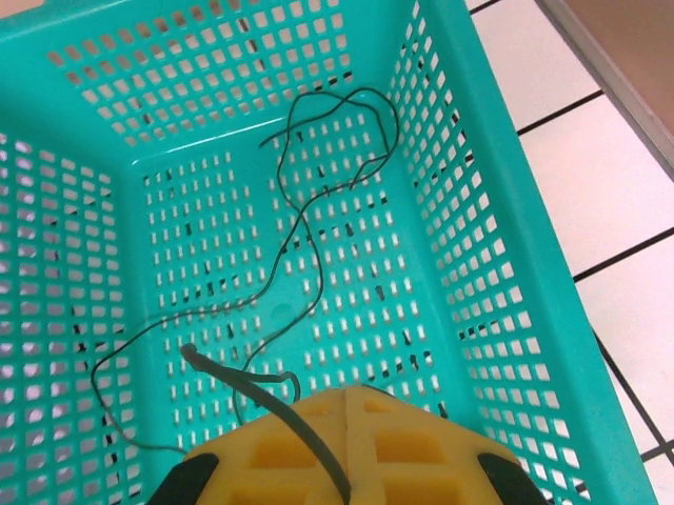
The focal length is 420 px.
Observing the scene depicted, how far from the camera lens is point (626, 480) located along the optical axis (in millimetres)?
134

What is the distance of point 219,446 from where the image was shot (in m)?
0.066

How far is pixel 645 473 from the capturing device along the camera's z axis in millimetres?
134

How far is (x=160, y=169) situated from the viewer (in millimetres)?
301

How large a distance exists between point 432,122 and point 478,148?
50 mm

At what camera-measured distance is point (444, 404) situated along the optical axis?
239 millimetres

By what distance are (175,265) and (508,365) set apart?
0.216 meters

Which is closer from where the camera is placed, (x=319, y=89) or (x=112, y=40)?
(x=112, y=40)

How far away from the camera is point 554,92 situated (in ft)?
0.946

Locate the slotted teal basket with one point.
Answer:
(442, 242)

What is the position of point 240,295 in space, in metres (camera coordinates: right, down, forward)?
(-0.063, 0.025, 0.272)

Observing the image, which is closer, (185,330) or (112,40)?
(112,40)

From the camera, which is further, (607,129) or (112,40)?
(607,129)

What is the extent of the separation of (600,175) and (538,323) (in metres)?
0.167

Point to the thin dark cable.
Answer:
(302,216)

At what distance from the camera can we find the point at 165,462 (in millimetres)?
252

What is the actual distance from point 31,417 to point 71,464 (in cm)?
3.1

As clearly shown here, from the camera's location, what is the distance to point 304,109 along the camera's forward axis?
292mm

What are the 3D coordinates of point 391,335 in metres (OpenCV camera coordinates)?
(0.033, 0.047, 0.252)
